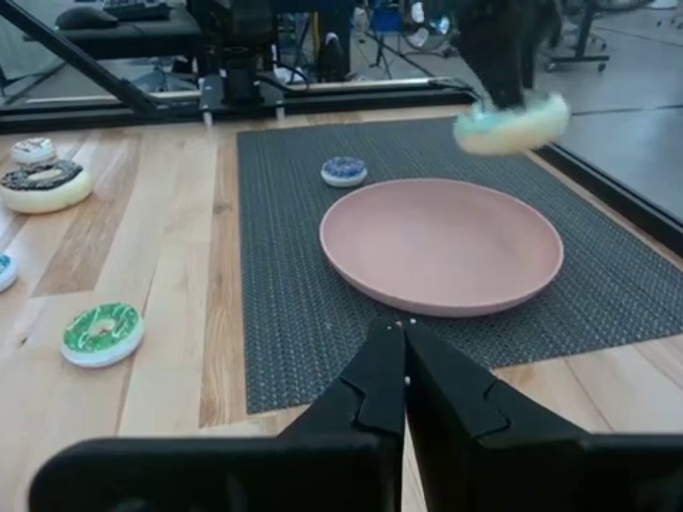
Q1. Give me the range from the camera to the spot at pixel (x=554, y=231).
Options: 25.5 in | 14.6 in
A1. 14.6 in

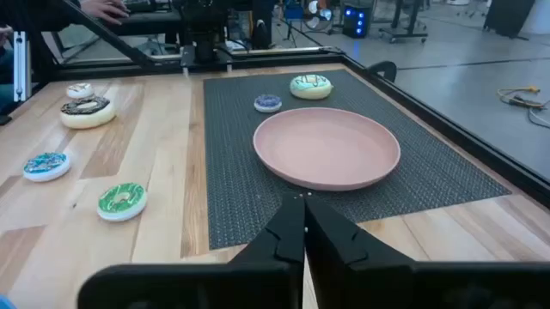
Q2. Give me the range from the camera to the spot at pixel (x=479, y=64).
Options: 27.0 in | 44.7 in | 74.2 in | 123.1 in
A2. 123.1 in

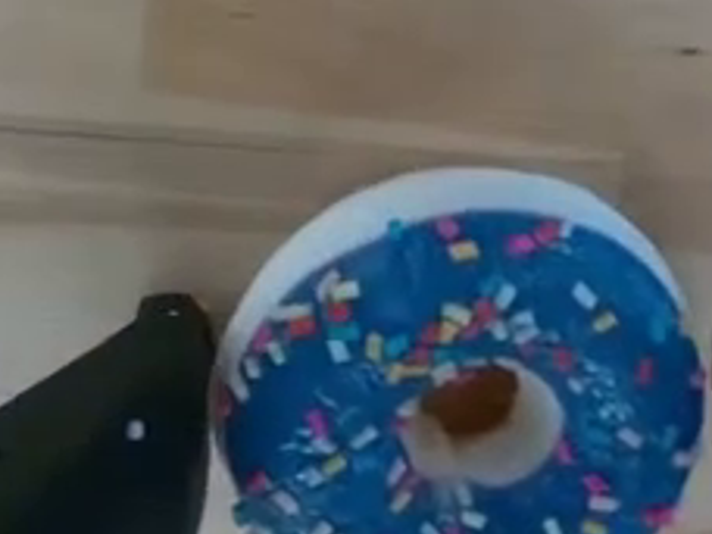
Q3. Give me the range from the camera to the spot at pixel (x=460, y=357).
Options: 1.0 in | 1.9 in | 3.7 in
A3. 3.7 in

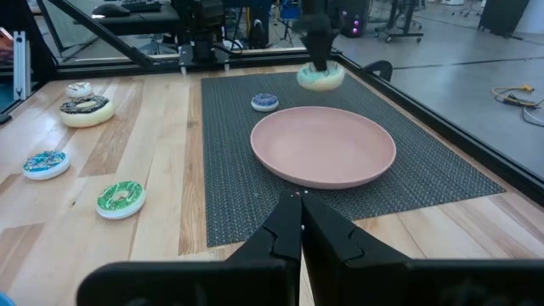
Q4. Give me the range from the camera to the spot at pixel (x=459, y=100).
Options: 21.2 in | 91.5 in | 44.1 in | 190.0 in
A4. 91.5 in

